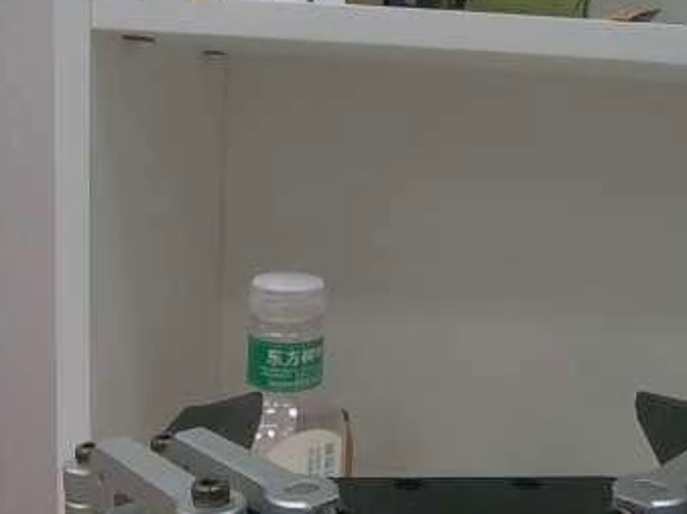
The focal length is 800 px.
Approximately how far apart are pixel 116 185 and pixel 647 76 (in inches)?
12.43

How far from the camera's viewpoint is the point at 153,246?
49.6cm

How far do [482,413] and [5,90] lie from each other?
463 mm

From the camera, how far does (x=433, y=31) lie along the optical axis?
0.365 m

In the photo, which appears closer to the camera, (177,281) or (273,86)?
(177,281)

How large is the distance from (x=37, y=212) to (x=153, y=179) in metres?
0.232

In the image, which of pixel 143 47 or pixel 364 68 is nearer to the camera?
pixel 143 47

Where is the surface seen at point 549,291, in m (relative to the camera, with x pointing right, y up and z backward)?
(0.162, -0.027, -0.620)

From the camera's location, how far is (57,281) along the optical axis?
1.350 ft

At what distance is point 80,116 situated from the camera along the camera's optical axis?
15.51 inches

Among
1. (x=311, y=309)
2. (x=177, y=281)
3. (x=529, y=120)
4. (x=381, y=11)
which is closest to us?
(x=381, y=11)

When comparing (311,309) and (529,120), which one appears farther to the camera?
(529,120)

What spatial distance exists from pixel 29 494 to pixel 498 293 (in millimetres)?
443

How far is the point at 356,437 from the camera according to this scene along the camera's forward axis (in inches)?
26.08

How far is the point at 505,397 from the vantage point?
641mm

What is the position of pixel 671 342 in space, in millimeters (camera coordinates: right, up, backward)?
(259, -68, -615)

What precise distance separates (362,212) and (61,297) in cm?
27.1

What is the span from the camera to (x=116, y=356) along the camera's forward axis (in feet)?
1.487

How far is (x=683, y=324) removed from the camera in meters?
0.611

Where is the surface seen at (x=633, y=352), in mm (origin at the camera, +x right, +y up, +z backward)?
(229, -76, -620)

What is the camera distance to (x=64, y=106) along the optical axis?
39.4 centimetres

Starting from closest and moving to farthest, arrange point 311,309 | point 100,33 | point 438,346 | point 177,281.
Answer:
1. point 100,33
2. point 311,309
3. point 177,281
4. point 438,346

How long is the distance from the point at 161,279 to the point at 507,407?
0.297 meters
